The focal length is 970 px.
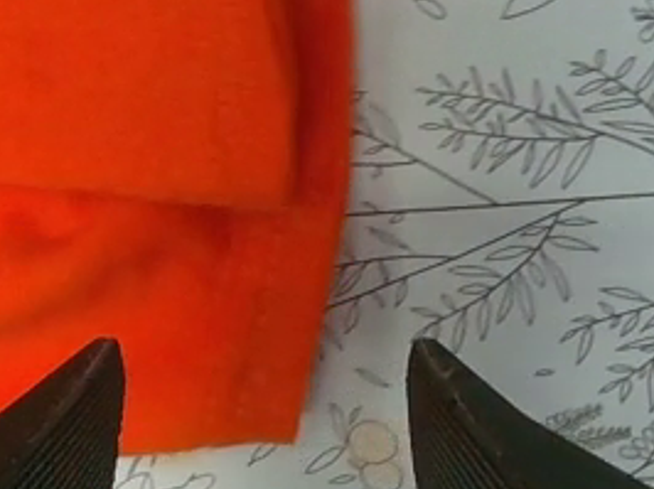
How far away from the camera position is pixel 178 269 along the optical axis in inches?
7.40

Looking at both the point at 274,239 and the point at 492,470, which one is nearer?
the point at 492,470

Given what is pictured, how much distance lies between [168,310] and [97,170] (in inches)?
1.23

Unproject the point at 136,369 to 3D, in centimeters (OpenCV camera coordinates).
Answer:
(-3.9, 2.6, 19.6)

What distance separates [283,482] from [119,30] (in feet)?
0.326

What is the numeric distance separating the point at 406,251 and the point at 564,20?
5.1 centimetres

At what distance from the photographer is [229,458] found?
20.8cm

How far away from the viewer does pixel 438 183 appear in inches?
7.19

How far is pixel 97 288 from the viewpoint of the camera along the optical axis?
191 millimetres

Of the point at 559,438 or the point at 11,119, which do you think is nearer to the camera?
the point at 559,438

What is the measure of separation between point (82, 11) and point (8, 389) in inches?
3.34

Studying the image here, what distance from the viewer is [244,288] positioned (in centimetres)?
18.7

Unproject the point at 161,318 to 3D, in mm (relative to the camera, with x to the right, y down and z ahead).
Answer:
(-33, 15, 192)

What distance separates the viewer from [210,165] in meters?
0.176

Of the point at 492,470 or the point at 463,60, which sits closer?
the point at 492,470

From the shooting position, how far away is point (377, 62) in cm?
18.0

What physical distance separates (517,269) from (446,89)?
3.6 cm

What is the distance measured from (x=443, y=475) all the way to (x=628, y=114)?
0.277 ft

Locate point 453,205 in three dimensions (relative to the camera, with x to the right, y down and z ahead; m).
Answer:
(0.024, -0.007, 0.183)

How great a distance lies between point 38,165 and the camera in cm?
18.3

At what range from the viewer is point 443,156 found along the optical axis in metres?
0.181
